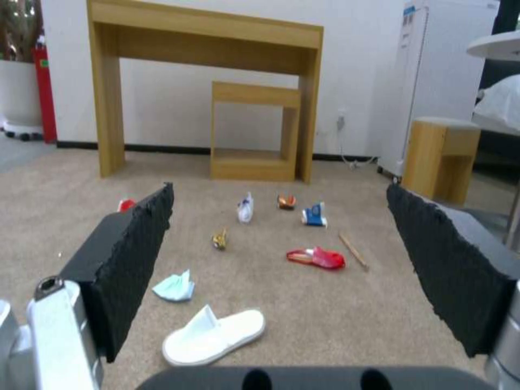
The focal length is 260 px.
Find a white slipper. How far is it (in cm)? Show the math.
Position in the image: (208, 337)
Edge pixels: (164, 357), (253, 309)
Size in pixels = sqrt((253 - 164)^2 + (357 - 309)^2) = 101 px
Actual size: about 24.5 cm
Distance = focal length * actual size / size in pixels = 260 * 24.5 / 101 = 63.1 cm
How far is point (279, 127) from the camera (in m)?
2.30
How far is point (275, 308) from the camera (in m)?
0.78
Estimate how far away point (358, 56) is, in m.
2.29
